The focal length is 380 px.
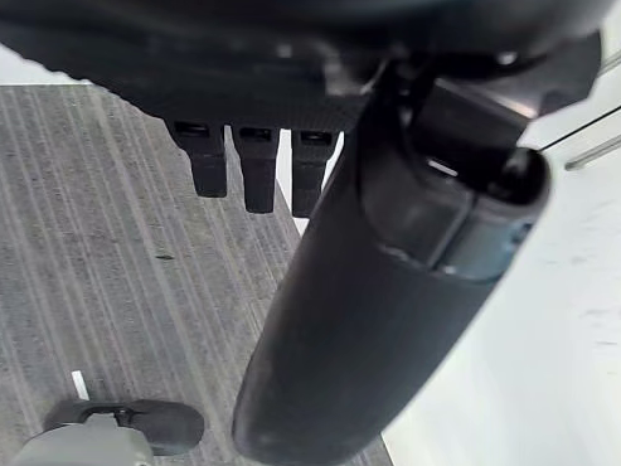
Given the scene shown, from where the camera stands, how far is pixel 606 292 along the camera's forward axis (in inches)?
14.16

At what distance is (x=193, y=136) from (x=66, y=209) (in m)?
0.604

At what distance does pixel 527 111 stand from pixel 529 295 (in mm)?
441

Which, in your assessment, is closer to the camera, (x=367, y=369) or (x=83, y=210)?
(x=367, y=369)

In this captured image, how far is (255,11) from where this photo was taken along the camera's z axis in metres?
0.047

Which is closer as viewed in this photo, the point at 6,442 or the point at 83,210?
the point at 6,442

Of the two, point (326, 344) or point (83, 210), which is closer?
point (326, 344)

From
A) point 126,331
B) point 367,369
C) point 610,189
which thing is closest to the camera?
point 367,369

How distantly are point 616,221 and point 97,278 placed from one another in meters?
0.663

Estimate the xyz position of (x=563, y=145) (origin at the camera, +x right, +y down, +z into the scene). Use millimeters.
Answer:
(239, -83, 355)

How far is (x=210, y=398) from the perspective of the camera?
616 millimetres

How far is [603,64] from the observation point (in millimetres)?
314

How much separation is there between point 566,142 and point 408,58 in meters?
0.385

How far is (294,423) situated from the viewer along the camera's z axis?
0.074 m

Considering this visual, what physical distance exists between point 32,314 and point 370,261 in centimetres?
64.5

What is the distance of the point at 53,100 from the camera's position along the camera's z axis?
0.645m

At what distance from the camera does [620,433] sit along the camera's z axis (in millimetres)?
379

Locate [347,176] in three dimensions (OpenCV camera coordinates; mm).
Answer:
(5, -8, 55)

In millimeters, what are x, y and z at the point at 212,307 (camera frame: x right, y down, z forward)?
(-171, 129, 666)

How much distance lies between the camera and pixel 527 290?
423 millimetres

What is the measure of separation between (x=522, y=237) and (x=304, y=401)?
4.7 cm

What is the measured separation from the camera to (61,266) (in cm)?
58.2

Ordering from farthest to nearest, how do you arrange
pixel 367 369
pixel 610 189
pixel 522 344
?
pixel 522 344 → pixel 610 189 → pixel 367 369
